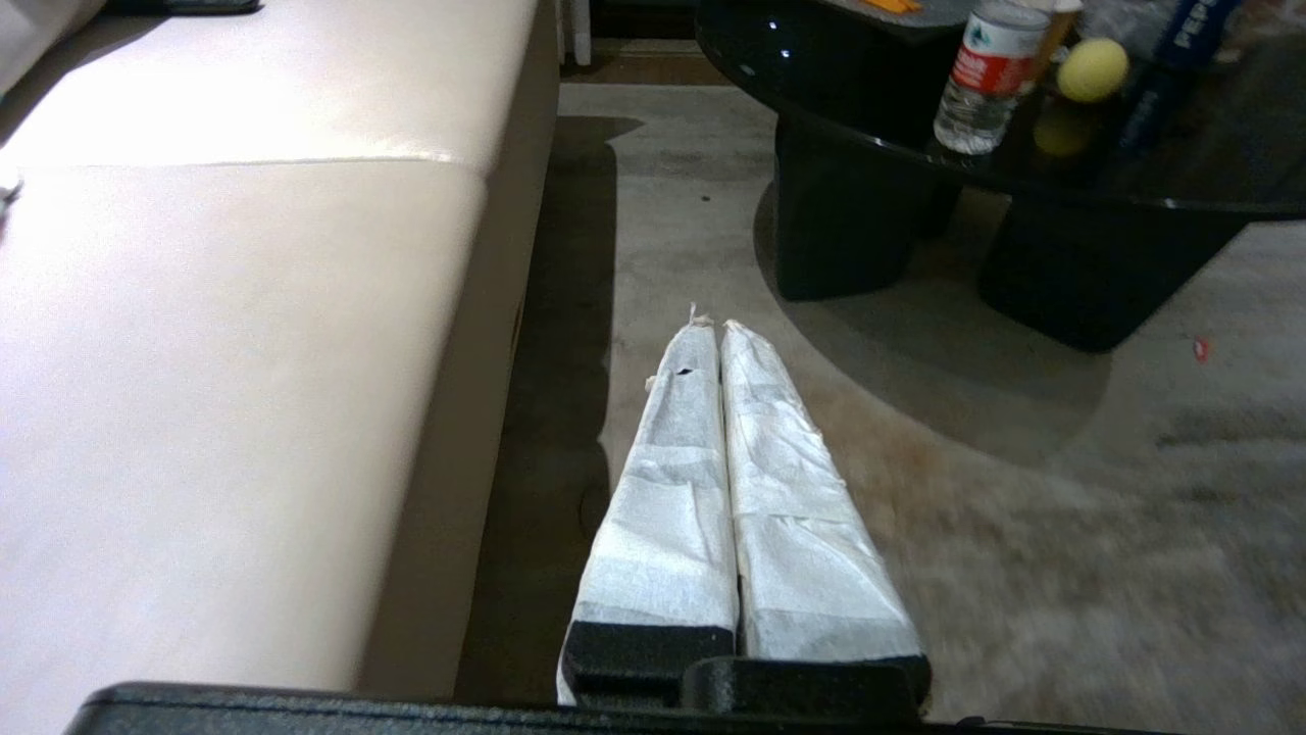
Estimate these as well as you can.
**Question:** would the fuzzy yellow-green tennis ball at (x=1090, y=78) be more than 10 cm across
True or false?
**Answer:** false

